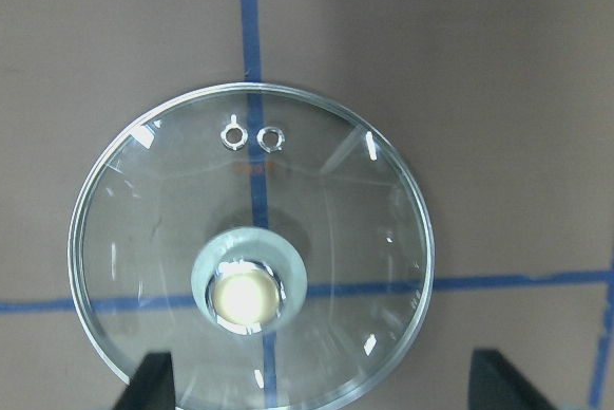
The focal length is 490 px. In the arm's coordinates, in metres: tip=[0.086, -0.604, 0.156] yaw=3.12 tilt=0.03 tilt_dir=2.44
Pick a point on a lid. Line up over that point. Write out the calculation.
Lid: pixel (251, 239)
Where the gripper would land: (302, 253)
Gap right in the picture ≈ -0.031 m
Gap up in the picture ≈ 0.010 m
Picture right, in the arm's axes = (cos(yaw), sin(yaw)) = (cos(3.12), sin(3.12)) = (-1.000, 0.022)
Picture up, in the arm's axes = (-sin(yaw), cos(yaw)) = (-0.022, -1.000)
Move = gap right × picture right + gap up × picture up = -0.031 × (-1.000, 0.022) + 0.010 × (-0.022, -1.000) = (0.031, -0.011) m
Target = tip + move = (0.086, -0.604) + (0.031, -0.011) = (0.117, -0.615) m
Length of the move = √(0.031² + (-0.011)²) = 0.033 m
Lined up before moving (within 0.02 m)? 0.033 ≥ 0.02, so no
